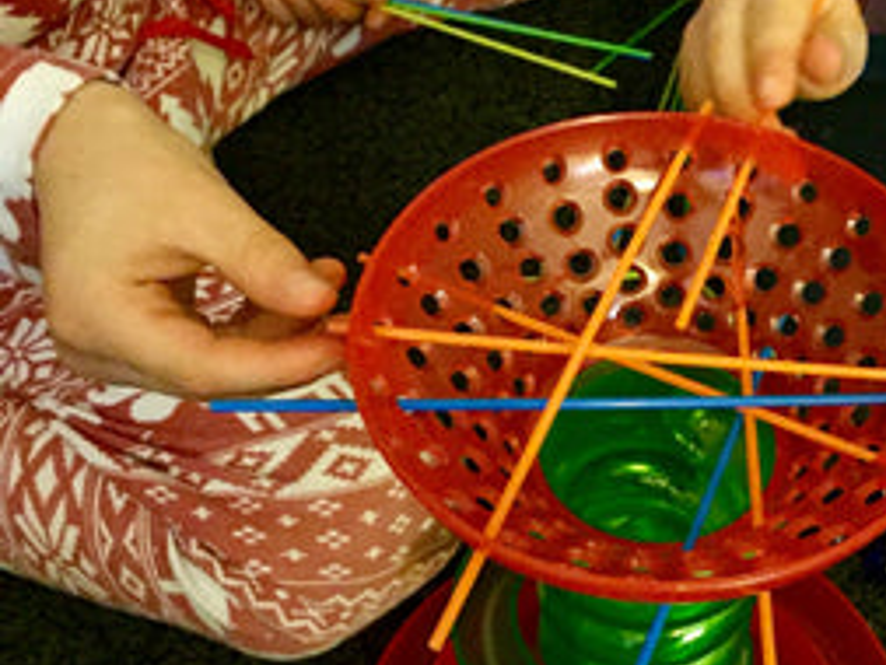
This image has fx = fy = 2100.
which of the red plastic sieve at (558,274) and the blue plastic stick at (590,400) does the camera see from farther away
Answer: The red plastic sieve.
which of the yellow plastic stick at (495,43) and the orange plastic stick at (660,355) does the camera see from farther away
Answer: The yellow plastic stick.
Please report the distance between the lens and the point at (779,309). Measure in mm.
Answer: Approx. 605 millimetres.
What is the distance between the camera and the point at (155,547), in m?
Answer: Approx. 0.684 metres.
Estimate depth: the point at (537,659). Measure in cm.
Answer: Approx. 64.9 centimetres.
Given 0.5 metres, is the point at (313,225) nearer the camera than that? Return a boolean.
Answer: False
